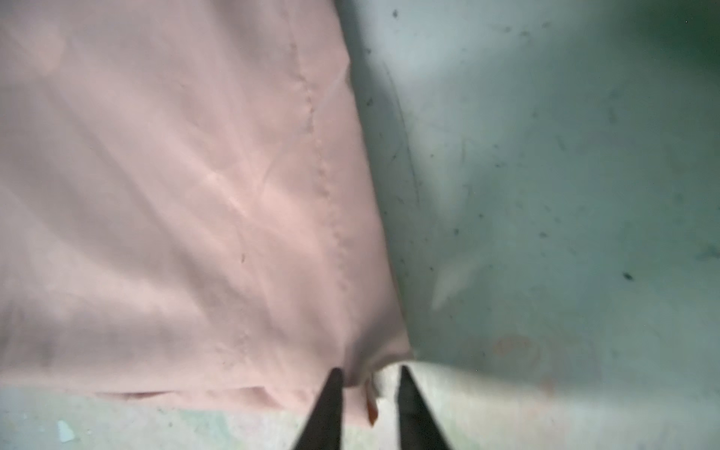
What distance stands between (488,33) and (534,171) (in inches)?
1.75

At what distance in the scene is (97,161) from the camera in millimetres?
112

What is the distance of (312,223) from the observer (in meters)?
0.098

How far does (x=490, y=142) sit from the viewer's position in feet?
0.282

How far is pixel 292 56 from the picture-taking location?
8.7cm

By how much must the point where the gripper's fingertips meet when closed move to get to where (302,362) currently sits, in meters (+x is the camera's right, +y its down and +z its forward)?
(-0.026, 0.004, 0.018)

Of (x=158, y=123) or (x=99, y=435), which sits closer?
(x=158, y=123)

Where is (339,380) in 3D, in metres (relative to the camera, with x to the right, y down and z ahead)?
(-0.009, 0.047, 0.086)

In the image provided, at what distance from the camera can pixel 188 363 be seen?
12.6cm

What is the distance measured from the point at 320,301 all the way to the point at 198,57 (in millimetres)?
97

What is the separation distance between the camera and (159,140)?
10.3cm

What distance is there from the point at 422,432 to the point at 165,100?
13.7 cm

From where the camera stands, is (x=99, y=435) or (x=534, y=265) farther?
(x=99, y=435)

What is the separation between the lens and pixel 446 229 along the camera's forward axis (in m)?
0.093

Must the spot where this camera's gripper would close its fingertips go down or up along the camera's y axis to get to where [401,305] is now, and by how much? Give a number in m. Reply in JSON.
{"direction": "up", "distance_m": 0.023}

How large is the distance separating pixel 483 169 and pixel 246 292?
0.105 metres

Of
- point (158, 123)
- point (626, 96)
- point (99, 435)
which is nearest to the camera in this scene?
point (626, 96)

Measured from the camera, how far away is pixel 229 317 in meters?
0.114

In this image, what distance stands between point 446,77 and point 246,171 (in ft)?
0.261

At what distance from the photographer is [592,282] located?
0.271 ft

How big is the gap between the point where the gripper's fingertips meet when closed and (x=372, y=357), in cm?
0.9

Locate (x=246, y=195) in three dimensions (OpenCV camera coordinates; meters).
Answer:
(-0.046, -0.013, 0.099)

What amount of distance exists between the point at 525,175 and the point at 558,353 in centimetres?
5.9

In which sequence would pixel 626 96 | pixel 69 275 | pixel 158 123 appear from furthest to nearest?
pixel 69 275 > pixel 158 123 > pixel 626 96

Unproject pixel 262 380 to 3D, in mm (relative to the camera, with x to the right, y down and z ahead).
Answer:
(-48, 66, 119)

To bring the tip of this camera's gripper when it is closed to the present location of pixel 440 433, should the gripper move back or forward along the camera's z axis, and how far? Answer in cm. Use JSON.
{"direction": "back", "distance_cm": 3.1}

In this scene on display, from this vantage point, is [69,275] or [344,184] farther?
[69,275]
